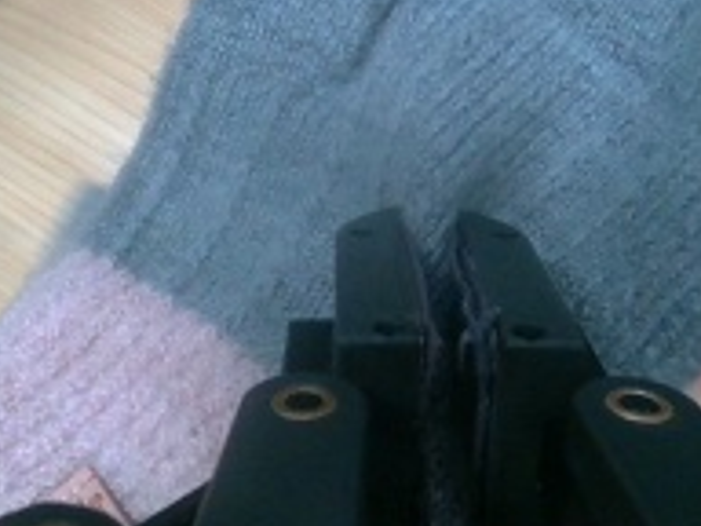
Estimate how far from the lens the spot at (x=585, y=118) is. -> 10.2 cm
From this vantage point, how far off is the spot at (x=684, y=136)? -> 9.8 cm
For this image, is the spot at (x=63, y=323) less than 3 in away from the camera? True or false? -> False
